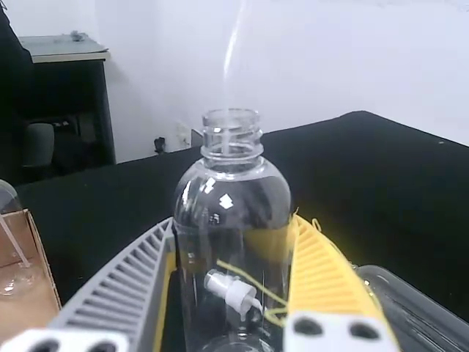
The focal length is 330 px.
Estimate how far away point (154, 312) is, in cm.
8.9
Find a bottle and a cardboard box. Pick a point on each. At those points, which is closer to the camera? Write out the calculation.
Bottle: at (233, 207), depth ~ 10.4 cm
Cardboard box: at (30, 309), depth ~ 26.8 cm
Comparison: 10.4 < 26.8
Answer: bottle
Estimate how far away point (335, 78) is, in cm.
84.3
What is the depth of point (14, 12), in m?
1.54
